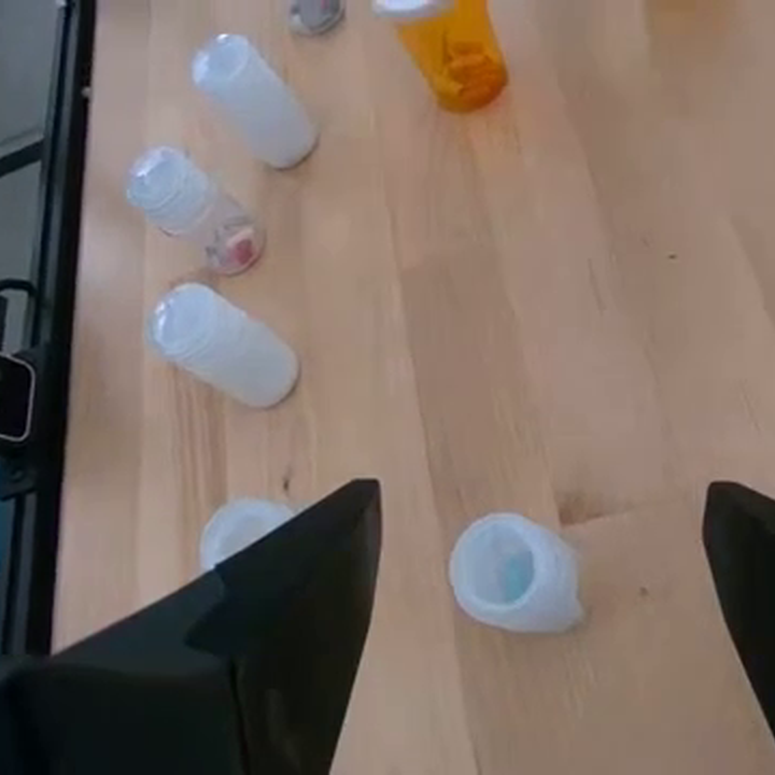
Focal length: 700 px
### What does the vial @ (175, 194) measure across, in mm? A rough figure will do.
Approximately 29 mm

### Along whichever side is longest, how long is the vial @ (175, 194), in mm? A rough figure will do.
Approximately 68 mm

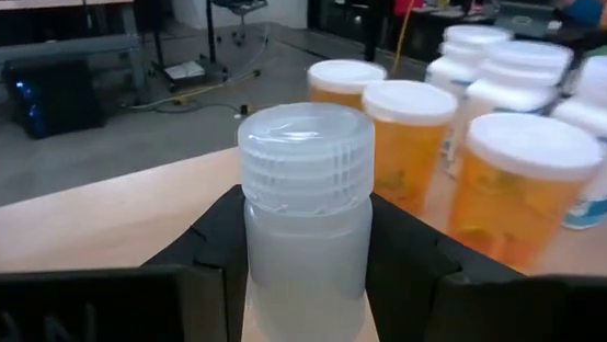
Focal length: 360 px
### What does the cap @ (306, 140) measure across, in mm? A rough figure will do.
Approximately 32 mm

